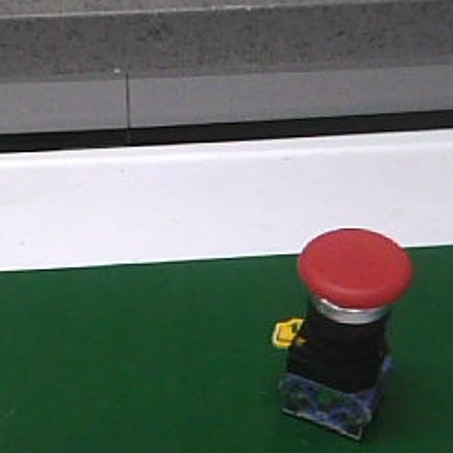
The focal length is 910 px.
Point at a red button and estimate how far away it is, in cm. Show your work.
Position in the image: (359, 270)
Edge pixels: (299, 269), (411, 269)
Size in the image = 411 - 299 = 112 px
True size ~ 3.8 cm
Distance = focal length * true size / size in the image = 910 * 3.8 / 112 = 30.9 cm
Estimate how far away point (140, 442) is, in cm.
35.2
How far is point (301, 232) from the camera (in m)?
0.543
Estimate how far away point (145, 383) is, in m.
0.374
